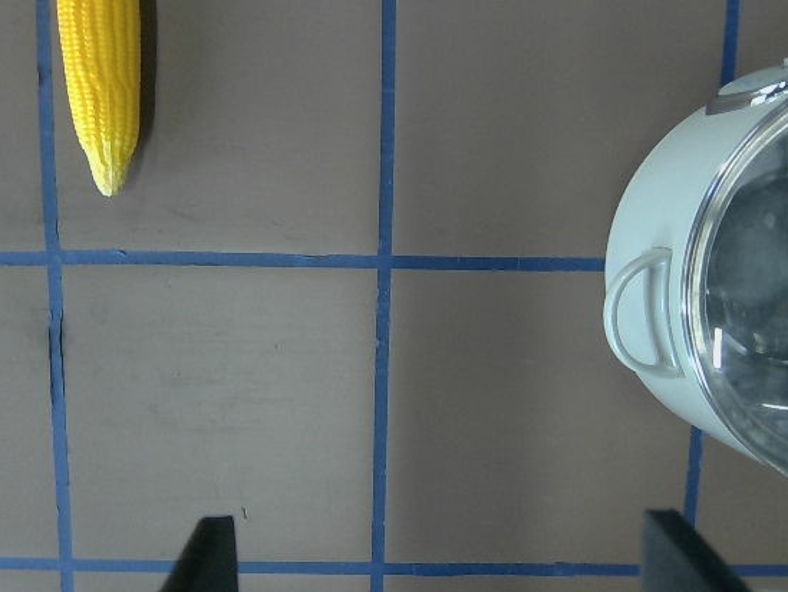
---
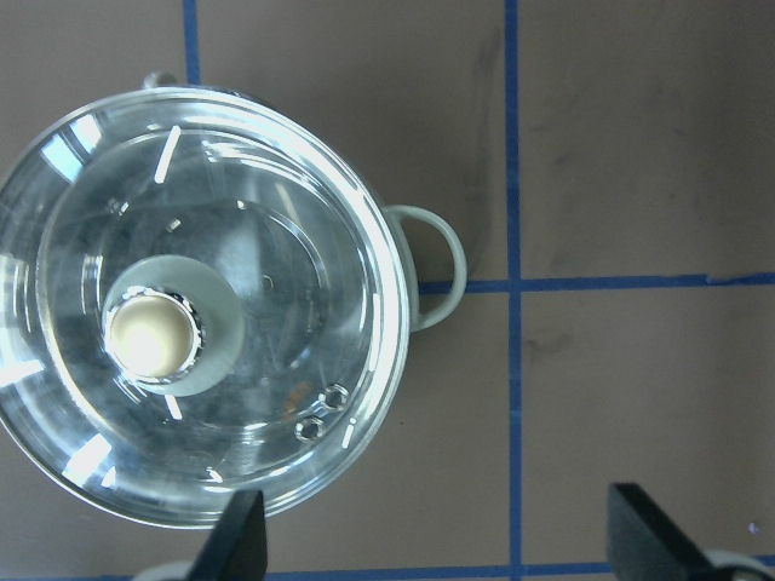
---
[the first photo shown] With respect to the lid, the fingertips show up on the left side of the frame.
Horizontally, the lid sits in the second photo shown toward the left.
